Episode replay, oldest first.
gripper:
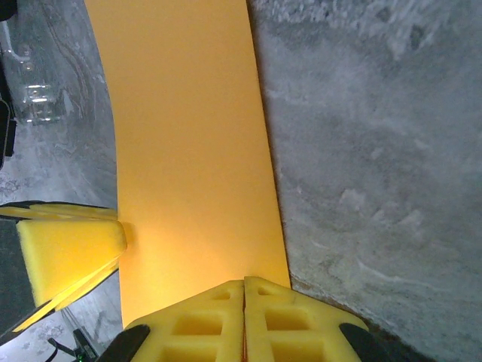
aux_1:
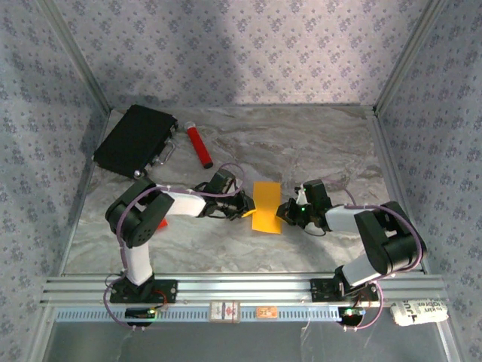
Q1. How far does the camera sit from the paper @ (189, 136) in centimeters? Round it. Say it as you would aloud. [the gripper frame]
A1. Ten centimetres

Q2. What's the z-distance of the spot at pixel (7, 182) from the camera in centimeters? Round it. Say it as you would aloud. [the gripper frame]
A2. Sixty-two centimetres

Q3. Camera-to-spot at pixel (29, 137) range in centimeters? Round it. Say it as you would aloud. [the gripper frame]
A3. Thirty-eight centimetres

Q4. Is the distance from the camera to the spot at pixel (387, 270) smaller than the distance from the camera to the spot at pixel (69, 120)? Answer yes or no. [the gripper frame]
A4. Yes

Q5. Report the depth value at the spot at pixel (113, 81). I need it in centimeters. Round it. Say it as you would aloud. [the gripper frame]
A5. Thirteen centimetres

